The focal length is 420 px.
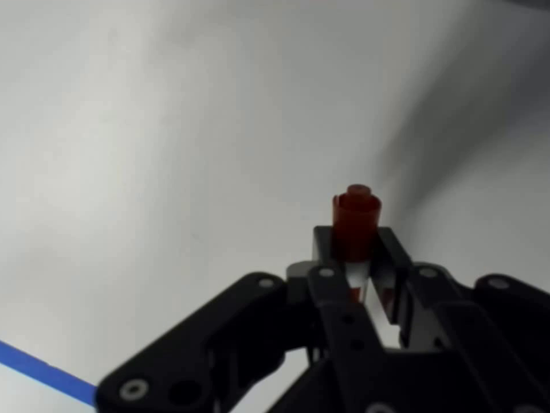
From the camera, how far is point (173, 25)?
0.635ft

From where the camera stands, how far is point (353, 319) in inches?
3.82

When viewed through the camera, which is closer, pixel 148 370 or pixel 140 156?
pixel 148 370

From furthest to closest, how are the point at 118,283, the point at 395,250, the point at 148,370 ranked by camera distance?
1. the point at 118,283
2. the point at 395,250
3. the point at 148,370

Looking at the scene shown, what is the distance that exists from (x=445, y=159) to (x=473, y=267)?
0.226ft

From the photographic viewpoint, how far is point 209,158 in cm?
22.2

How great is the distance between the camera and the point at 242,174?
0.225m

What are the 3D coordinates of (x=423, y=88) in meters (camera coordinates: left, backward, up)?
(-0.069, -0.196, 0.055)

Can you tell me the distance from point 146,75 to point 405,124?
0.420 feet

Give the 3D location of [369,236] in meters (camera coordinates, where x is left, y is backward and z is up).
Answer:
(-0.035, -0.158, -0.011)

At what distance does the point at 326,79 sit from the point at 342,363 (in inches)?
5.82

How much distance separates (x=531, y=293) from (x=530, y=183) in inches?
4.67

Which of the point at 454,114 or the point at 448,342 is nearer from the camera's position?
the point at 448,342

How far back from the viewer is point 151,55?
0.657 ft

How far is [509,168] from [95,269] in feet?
0.798

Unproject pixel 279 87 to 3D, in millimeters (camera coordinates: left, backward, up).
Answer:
(-2, -202, 57)

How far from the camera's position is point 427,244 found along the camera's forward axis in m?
0.234

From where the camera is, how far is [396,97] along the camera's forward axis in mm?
200

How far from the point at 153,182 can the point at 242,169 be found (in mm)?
51

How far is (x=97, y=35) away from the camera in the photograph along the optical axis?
7.81 inches

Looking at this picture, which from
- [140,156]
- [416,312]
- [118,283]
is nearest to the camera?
[416,312]

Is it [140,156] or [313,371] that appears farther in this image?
[140,156]

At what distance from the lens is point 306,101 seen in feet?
0.670
